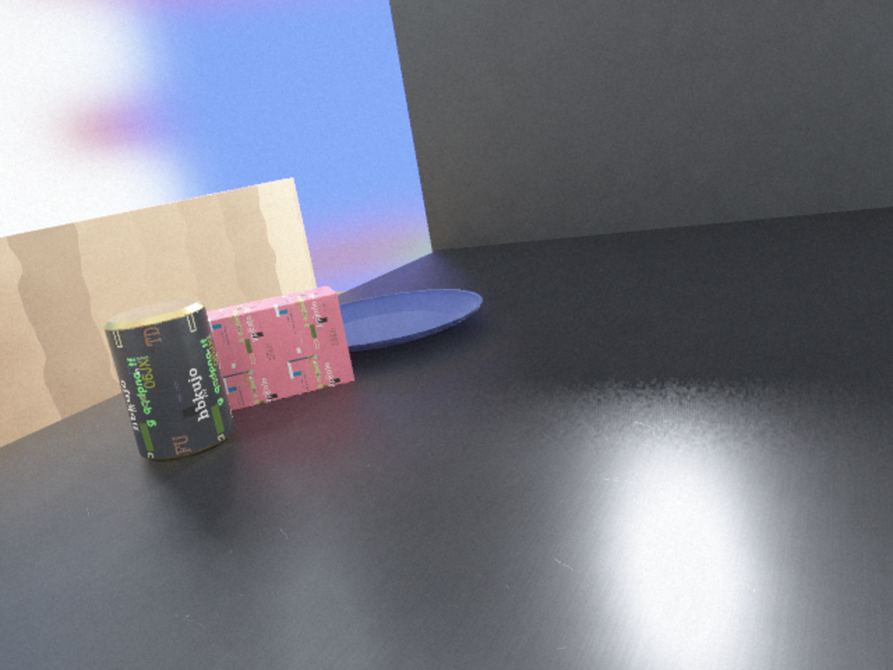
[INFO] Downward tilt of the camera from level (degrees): 14
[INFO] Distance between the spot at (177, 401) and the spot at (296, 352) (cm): 13.6
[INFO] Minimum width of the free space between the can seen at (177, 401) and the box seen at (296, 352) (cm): 2.2
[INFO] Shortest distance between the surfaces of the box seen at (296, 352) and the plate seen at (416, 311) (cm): 0.9
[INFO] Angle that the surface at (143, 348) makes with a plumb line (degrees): 0
